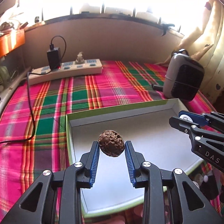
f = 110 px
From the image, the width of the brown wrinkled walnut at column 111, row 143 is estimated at 1.2 in.
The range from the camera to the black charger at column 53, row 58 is 9.9 in.
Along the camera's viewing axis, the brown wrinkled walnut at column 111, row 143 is 3.9 in out.
